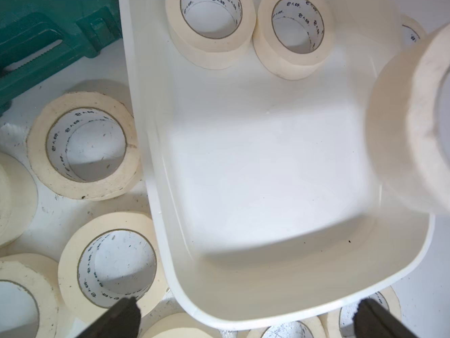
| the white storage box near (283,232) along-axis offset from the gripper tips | 8in |
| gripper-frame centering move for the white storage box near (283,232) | right 2in, down 5in |
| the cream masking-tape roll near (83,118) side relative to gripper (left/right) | left |
